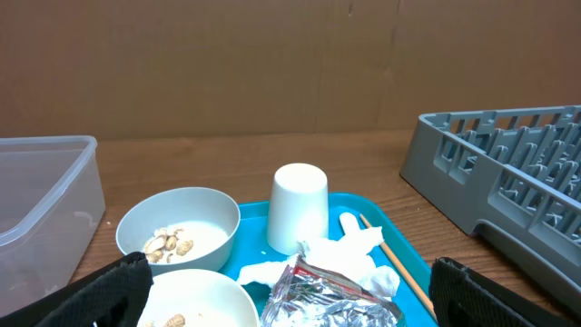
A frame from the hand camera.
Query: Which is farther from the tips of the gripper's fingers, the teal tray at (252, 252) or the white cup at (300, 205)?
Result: the teal tray
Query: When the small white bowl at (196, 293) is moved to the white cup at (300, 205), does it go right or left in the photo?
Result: right
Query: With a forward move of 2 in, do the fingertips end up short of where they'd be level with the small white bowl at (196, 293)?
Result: yes
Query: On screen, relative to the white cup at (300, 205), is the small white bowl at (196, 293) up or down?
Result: down
